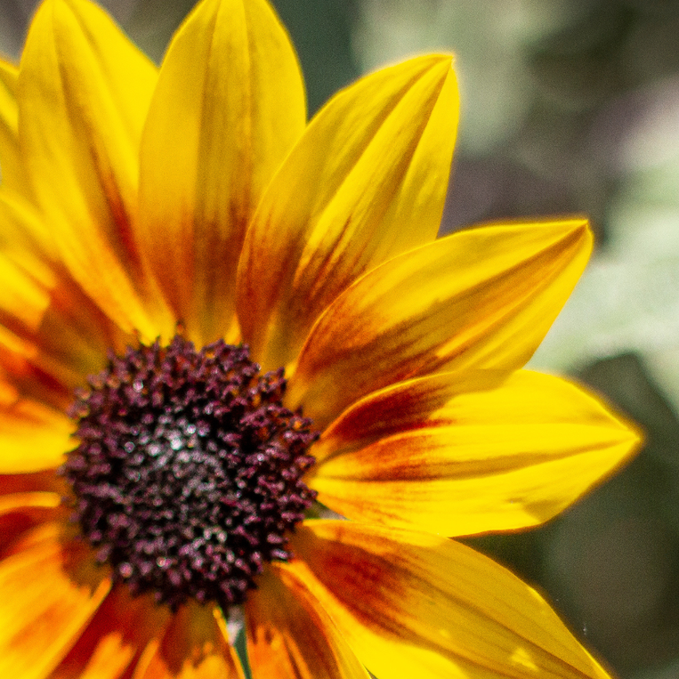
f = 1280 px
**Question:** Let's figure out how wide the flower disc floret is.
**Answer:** Roughly 3.1 cm.

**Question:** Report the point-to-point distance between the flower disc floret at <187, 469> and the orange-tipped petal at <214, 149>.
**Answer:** Roughly 4.0 cm.

